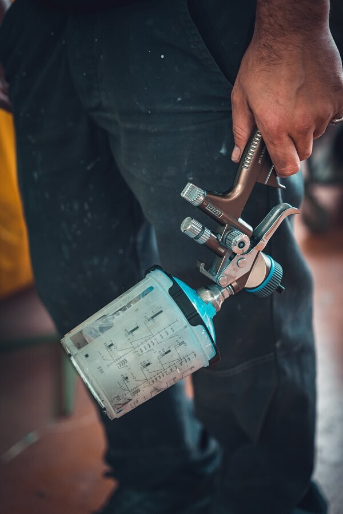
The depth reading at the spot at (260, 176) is 28 in.
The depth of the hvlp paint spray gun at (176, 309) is 27 in.
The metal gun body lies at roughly 28 in from the camera.
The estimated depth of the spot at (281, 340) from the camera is 32 in.
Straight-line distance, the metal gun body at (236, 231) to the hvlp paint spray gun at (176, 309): 4 in.
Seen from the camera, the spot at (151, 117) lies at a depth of 29 in.
